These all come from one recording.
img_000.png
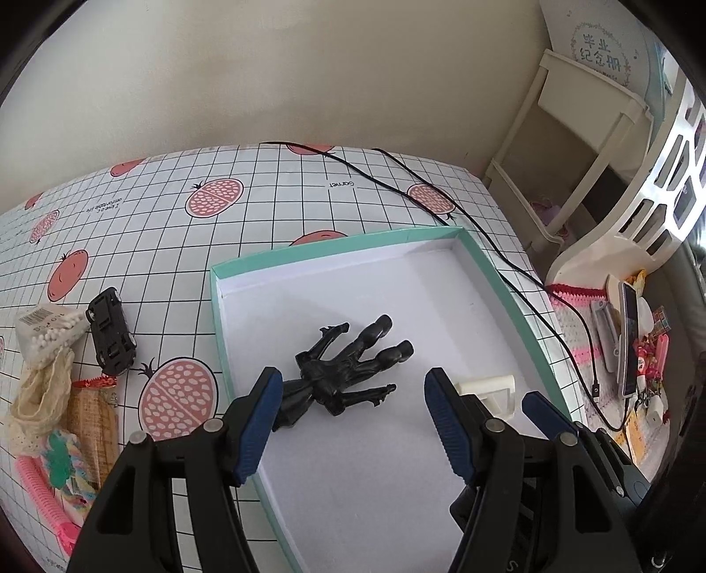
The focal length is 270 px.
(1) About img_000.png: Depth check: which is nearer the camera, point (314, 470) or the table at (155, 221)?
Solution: point (314, 470)
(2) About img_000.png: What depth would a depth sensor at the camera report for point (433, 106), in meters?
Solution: 0.353
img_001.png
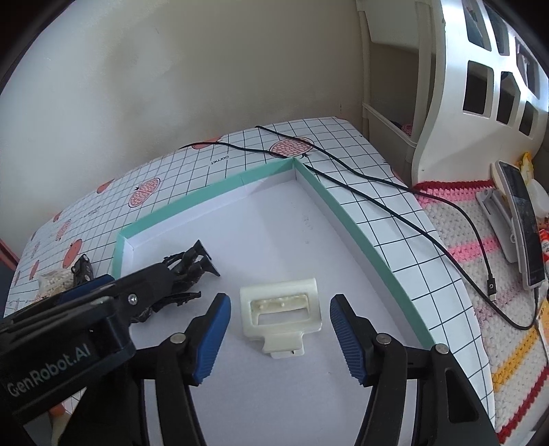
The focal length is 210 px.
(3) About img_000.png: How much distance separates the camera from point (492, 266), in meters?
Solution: 0.224
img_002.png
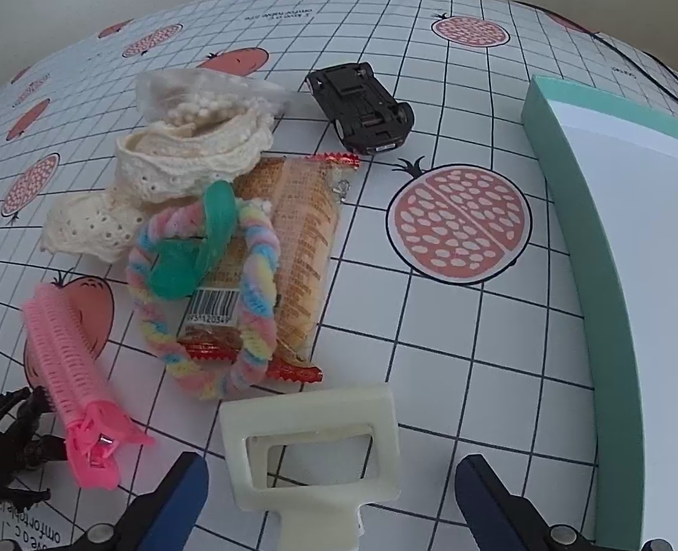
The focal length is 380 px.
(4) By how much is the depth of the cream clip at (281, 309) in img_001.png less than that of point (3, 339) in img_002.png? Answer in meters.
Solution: 0.031
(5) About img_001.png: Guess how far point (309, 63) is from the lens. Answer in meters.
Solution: 0.319
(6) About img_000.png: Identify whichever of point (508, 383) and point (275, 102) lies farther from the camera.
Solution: point (275, 102)
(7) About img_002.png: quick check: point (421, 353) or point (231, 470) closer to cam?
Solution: point (231, 470)
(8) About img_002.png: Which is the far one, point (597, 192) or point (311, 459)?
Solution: point (597, 192)
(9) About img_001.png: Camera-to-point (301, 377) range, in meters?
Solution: 0.124
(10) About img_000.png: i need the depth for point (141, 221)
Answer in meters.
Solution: 0.219
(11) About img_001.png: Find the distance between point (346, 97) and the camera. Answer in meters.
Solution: 0.380
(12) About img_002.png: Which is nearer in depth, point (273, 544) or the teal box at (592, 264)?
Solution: point (273, 544)
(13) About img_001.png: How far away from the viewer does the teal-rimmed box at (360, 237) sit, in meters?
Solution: 0.154
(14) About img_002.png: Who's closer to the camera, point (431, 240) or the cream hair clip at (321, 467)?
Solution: cream hair clip at (321, 467)
